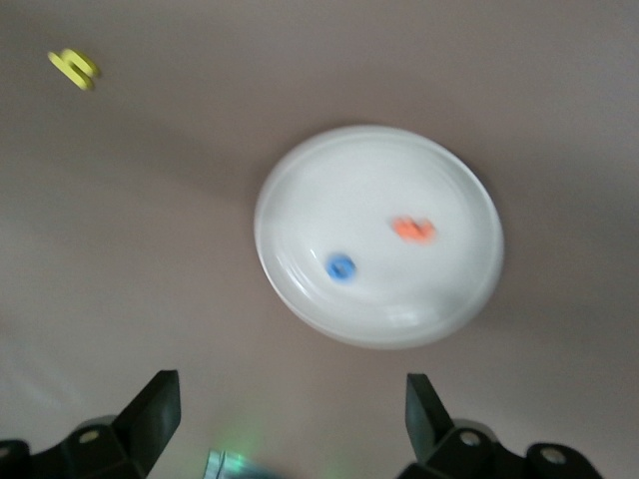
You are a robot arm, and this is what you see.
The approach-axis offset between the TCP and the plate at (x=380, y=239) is 6.9 in.
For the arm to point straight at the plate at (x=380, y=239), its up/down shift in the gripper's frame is 1.6 in up.
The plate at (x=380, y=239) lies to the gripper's right.
